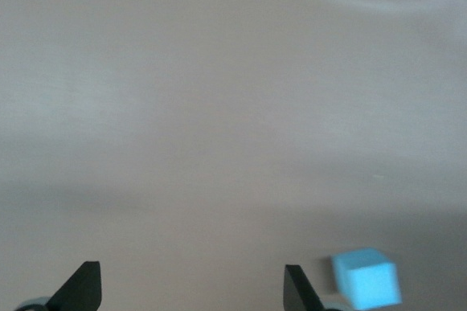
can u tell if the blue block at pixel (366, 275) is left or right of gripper Right
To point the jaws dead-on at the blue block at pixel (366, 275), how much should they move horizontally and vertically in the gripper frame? 22.4 cm to the right; 11.6 cm down
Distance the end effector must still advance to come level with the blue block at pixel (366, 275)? Roughly 25.8 cm
